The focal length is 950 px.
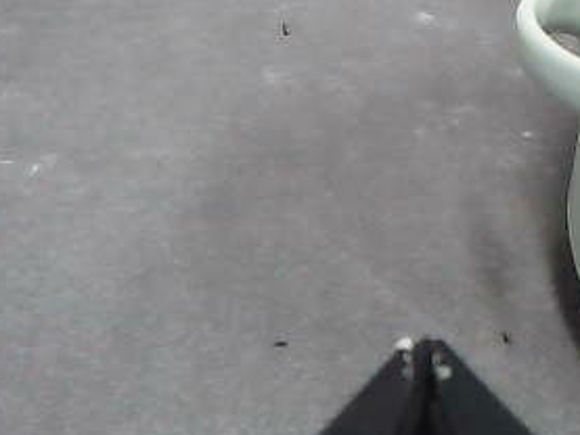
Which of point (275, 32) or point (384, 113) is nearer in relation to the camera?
point (384, 113)

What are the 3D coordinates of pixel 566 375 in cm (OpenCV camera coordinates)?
(8.7, 5.0, 29.4)

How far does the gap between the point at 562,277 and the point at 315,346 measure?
3.65 inches

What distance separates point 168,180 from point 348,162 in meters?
0.074

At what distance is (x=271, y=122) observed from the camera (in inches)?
17.11

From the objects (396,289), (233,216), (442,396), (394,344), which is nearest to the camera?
(442,396)

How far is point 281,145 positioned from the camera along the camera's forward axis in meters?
0.417

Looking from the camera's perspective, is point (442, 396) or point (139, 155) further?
point (139, 155)

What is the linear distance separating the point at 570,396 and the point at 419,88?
0.206 metres

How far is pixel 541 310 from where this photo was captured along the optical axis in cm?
31.9

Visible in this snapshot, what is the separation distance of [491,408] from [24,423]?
220 millimetres

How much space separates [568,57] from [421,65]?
0.899 ft

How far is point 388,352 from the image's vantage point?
1.015 feet

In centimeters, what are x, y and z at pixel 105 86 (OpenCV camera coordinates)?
(-8.7, -6.3, 47.0)

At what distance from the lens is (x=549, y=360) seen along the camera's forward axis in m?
0.300

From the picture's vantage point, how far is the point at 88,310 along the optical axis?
33.8 centimetres

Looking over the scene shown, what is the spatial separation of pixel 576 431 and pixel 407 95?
0.213m

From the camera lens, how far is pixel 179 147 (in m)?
0.422

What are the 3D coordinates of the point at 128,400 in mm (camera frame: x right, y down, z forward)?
(-48, 56, 303)

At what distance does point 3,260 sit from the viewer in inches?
14.31

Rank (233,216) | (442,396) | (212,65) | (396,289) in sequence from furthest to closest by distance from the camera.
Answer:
(212,65) > (233,216) > (396,289) > (442,396)

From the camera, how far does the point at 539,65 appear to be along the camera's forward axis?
0.208 m

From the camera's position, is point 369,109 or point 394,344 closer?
point 394,344
